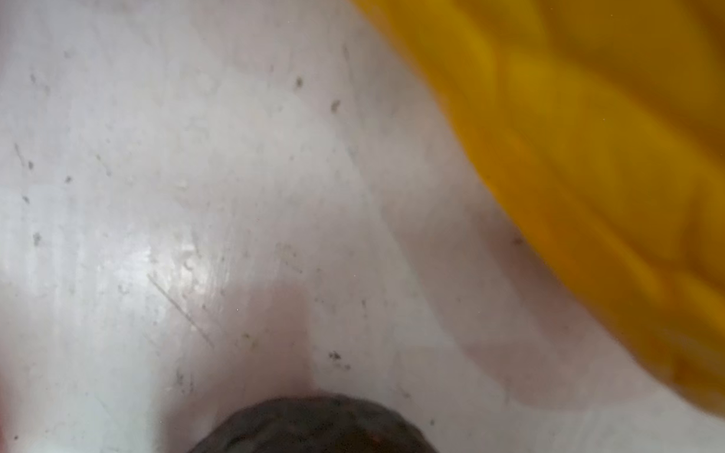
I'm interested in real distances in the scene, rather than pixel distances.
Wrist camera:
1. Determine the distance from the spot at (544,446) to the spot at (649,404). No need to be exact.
about 21 millimeters
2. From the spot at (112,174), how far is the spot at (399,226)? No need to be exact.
about 61 millimeters
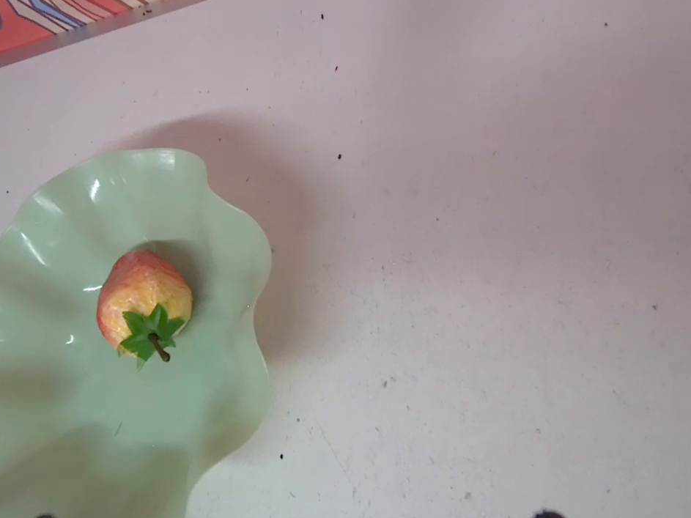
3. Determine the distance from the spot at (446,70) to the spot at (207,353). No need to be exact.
about 228 millimeters
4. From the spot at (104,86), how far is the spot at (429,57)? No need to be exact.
about 286 millimeters
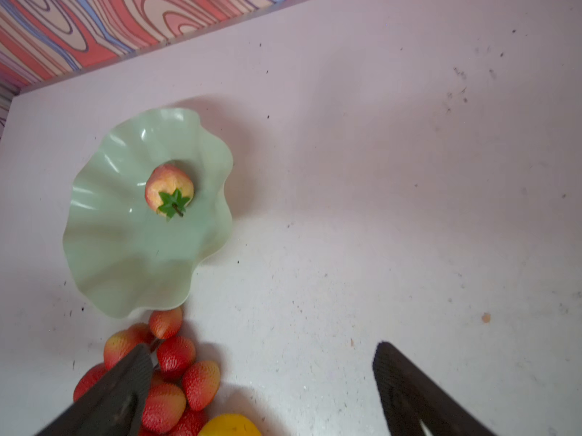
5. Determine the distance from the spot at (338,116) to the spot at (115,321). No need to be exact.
about 374 millimeters
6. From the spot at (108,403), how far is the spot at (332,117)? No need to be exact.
about 300 millimeters
